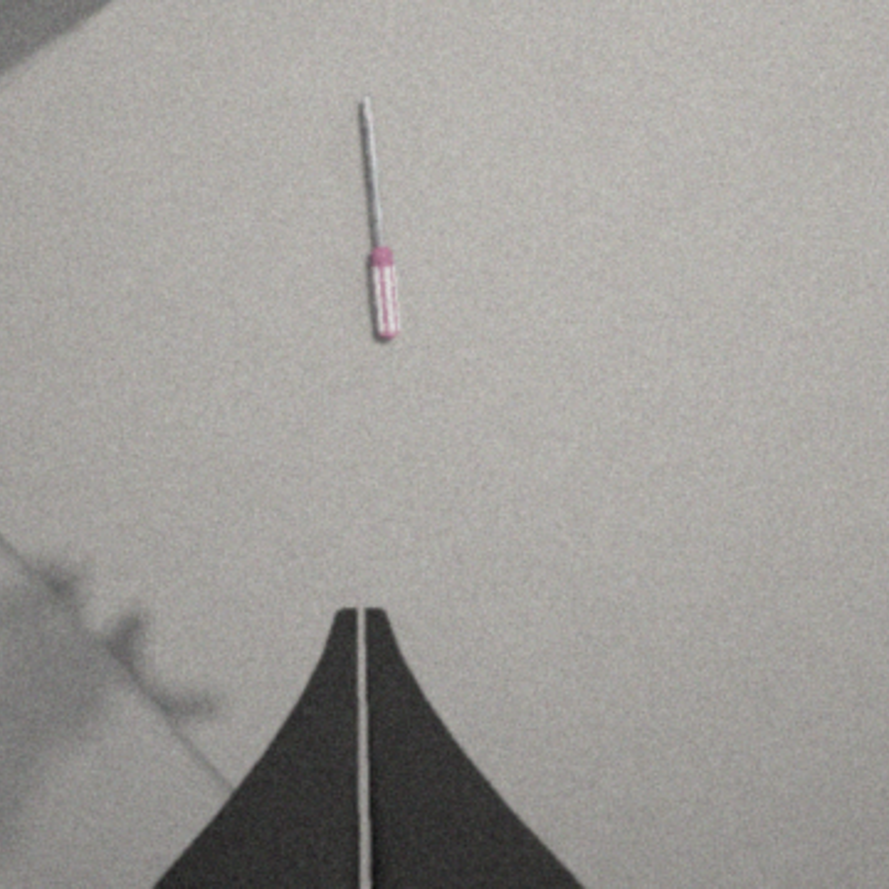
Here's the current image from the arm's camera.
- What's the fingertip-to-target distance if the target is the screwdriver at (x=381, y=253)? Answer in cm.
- 29.6 cm.
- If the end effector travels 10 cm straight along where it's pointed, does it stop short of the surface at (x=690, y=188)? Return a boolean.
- True
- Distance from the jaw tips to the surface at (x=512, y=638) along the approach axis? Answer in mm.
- 296 mm.
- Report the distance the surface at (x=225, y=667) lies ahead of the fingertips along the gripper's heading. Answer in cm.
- 30.4 cm.
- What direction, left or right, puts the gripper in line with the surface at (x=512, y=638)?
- Right.
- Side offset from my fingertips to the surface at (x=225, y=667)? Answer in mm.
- Left 90 mm.
